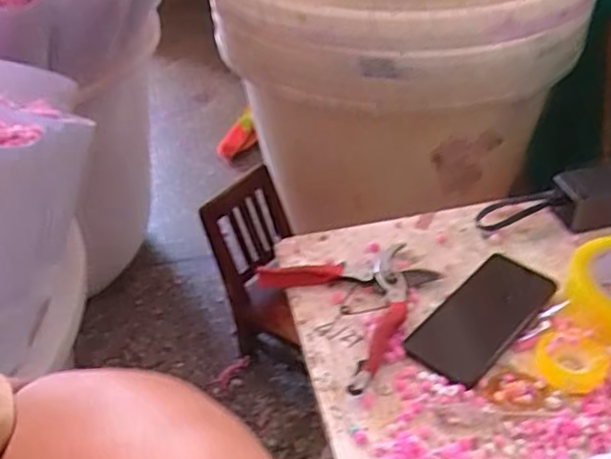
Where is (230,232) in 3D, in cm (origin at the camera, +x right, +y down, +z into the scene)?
(-14.4, 0.6, 125.3)

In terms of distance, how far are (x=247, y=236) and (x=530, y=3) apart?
65.1cm

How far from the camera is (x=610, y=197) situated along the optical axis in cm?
71.4

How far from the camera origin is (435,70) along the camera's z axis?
102.8 centimetres

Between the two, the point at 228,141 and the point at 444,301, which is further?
the point at 228,141

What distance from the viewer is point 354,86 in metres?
1.046

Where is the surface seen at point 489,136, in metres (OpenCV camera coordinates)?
(0.333, -0.169, 1.164)

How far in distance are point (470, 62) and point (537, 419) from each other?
0.658 m

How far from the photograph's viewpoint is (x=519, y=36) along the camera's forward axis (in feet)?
3.336

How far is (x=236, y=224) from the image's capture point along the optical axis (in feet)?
4.125

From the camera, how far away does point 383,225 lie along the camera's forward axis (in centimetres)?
75.1

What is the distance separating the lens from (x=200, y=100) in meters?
2.433

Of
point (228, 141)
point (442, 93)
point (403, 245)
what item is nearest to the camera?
point (403, 245)

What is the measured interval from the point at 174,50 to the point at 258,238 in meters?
1.616

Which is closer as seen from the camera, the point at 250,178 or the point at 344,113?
the point at 344,113

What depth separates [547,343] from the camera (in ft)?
1.903

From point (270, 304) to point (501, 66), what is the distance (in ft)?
2.037

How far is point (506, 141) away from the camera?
119.8 centimetres

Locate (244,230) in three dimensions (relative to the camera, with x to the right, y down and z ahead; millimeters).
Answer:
(-118, 3, 1264)

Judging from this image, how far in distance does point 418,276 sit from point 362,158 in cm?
55.8

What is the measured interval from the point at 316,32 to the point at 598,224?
1.667ft

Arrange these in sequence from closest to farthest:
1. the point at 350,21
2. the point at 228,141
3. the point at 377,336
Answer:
the point at 377,336 < the point at 350,21 < the point at 228,141

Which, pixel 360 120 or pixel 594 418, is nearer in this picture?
pixel 594 418
